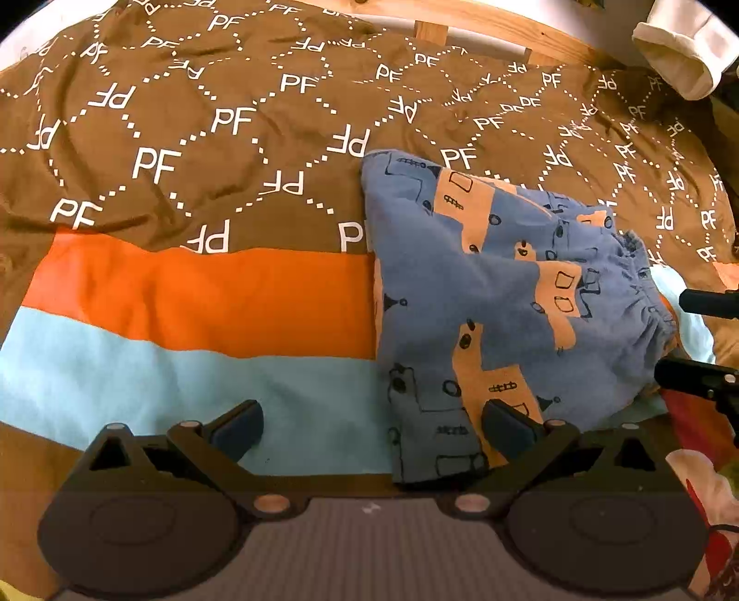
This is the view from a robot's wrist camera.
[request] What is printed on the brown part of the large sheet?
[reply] It has white "PF" lettering, some of it upside down, among crisscrossing dotted lines.
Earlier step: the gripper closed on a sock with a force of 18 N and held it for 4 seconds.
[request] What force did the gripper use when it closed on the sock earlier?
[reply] It used a force of 18 N.
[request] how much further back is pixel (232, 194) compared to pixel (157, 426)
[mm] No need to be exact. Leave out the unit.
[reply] 91
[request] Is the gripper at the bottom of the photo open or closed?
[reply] It is open, with its two fingers spread well apart.
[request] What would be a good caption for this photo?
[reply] A gripper reaches toward a crumpled item of fabric lying on a patterned sheet.
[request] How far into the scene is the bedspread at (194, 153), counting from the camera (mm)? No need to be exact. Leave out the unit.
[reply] 200
